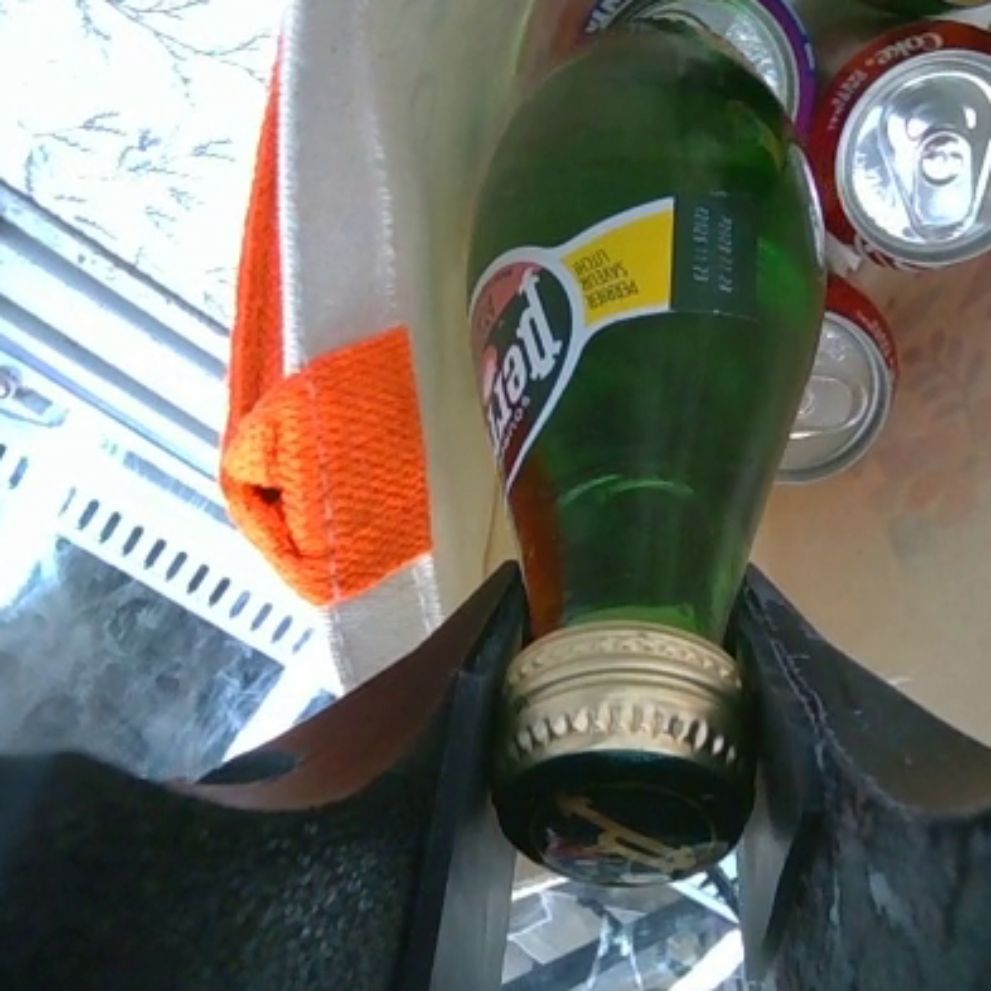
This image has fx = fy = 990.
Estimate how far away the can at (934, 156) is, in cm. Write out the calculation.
True size ≈ 6.2 cm
Opposite edges: (901, 28), (961, 260)
Size in the image = √((961 − 901)² + (260 − 28)²) = 240 px
Depth = focal length × true size ÷ size in the image = 990 × 6.2 ÷ 240 = 25.6 cm
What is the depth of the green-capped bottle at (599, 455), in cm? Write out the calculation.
True size ≈ 3.8 cm
Opposite edges: (498, 455), (780, 455)
Size in the image = 780 − 498 = 282 px
Depth = focal length × true size ÷ size in the image = 990 × 3.8 ÷ 282 = 13.3 cm
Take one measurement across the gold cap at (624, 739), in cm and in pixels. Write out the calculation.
True size ≈ 2.8 cm
Opposite edges: (624, 624), (624, 883)
Size in the image = 883 − 624 = 259 px
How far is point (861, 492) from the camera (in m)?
0.305
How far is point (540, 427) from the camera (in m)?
0.126
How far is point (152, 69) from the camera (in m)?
0.358
